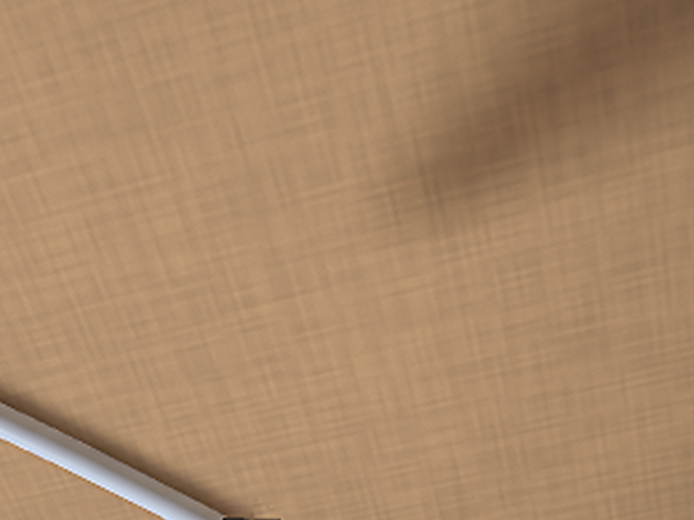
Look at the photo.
How far back from the lens is pixel (77, 261)? about 169 millimetres
Pixel (398, 258) is how far from the camera? about 176 millimetres
camera to pixel (45, 52) distance pls about 150 millimetres
Where along the depth axis is pixel (42, 277), counting from the camera? about 169 millimetres
From the camera, how far is pixel (207, 235)? about 169 millimetres
